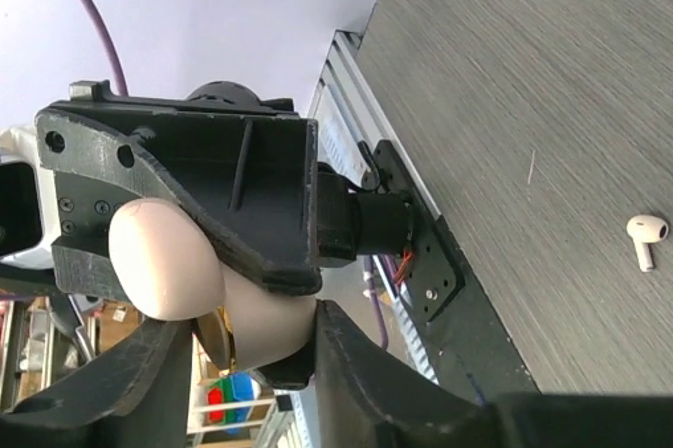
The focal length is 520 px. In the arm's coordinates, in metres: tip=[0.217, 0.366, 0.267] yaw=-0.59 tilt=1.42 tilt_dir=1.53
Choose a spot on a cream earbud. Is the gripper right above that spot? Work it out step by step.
Cream earbud: at (166, 265)
Where the gripper would land: right of the image
Error right in the image ≈ 0.027 m (as if seen from straight overhead; perspective puts the point's pixel left of the landing spot)
Error up in the image ≈ 0.008 m
Image right, in the arm's axes = (cos(yaw), sin(yaw)) = (cos(-0.59), sin(-0.59)) = (0.831, -0.556)
Image up, in the arm's axes = (-sin(yaw), cos(yaw)) = (0.556, 0.831)
Move = error right * image right + error up * image up = 0.027 * (0.831, -0.556) + 0.008 * (0.556, 0.831) = (0.027, -0.008) m
New position = tip + move = (0.217, 0.366) + (0.027, -0.008) = (0.244, 0.358) m
Distance to move = sqrt(0.027^2 + (-0.008)^2) = 0.028 m
Lined up (within 0.02 m)? 0.028 >= 0.02, so no
